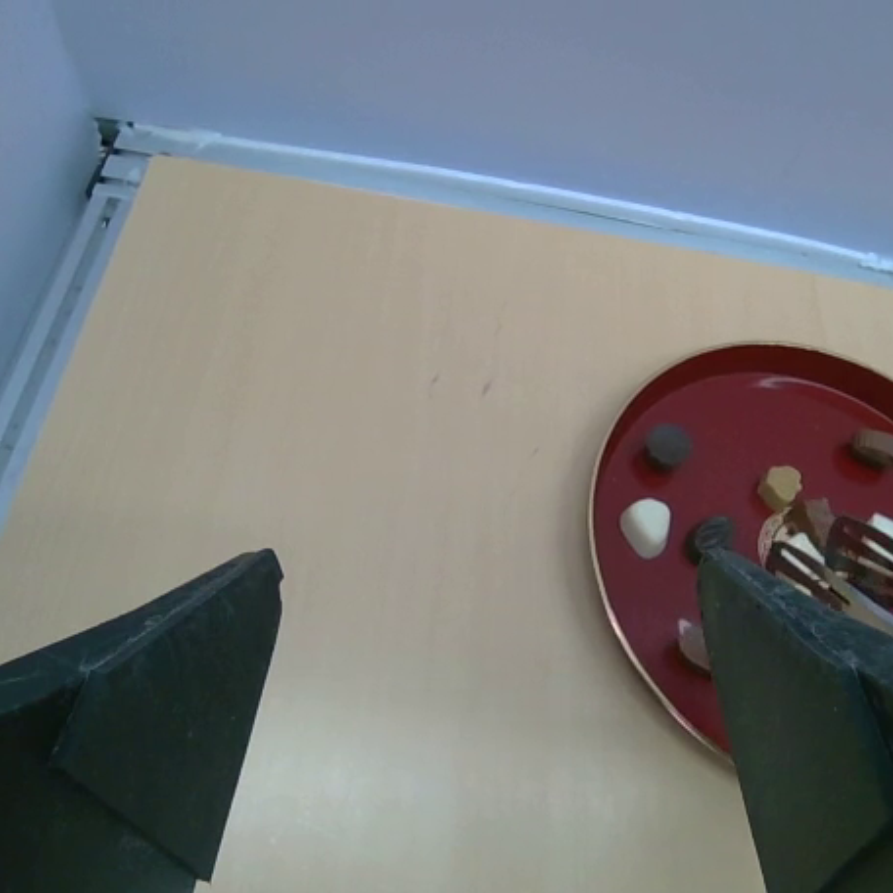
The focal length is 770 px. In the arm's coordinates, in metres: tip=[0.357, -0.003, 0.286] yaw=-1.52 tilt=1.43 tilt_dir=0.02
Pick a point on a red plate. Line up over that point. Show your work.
Red plate: at (762, 406)
Going straight down, the gripper lands at: (412, 789)
Error right in the image: about 0.223 m
Error up in the image: about 0.251 m
Image right, in the arm's axes = (cos(yaw), sin(yaw)) = (cos(-1.52), sin(-1.52)) = (0.051, -0.999)
Image up, in the arm's axes = (-sin(yaw), cos(yaw)) = (0.999, 0.051)
Move = error right * image right + error up * image up = 0.223 * (0.051, -0.999) + 0.251 * (0.999, 0.051) = (0.262, -0.210) m
Target = tip + move = (0.357, -0.003) + (0.262, -0.210) = (0.619, -0.213) m
Distance to move = sqrt(0.262^2 + (-0.210)^2) = 0.336 m
Lined up before moving (within 0.02 m)? 0.336 >= 0.02, so no
